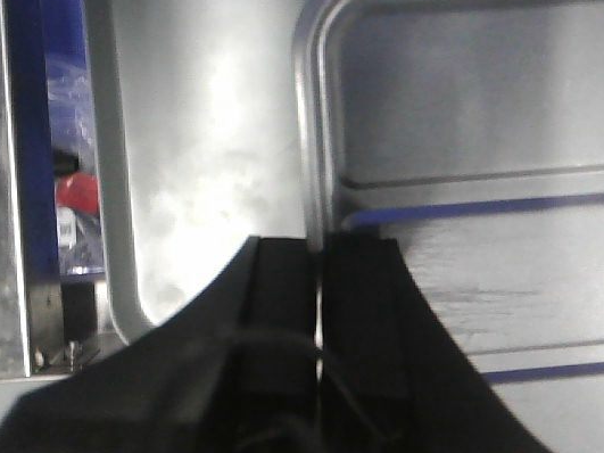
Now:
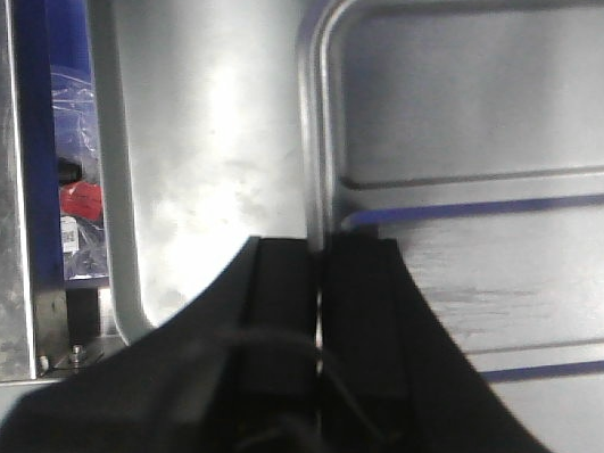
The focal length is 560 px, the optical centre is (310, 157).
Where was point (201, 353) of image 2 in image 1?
on the gripper
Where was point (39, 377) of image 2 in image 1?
[33, 374]
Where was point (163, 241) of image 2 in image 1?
[161, 235]
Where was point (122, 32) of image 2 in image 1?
[120, 24]
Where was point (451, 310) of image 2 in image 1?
[452, 310]
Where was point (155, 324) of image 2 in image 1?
[153, 322]
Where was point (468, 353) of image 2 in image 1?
[470, 354]
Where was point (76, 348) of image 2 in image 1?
[72, 344]
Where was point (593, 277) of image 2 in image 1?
[595, 274]
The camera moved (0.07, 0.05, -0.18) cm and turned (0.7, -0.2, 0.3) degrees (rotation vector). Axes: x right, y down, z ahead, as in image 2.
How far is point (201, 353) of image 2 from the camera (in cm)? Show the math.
In image 1: it moves with the camera, so can't triangulate
Depth ≈ 7.5 cm
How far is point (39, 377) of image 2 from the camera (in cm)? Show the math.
In image 1: (33, 374)
Lens distortion: small
Without the rotation = (33, 374) rotated by (-0.7, 0.2, -0.3) degrees = (35, 383)
Shift in y = 383 − 377 = 6 px, too small to triangulate
Depth ≈ 26.1 cm
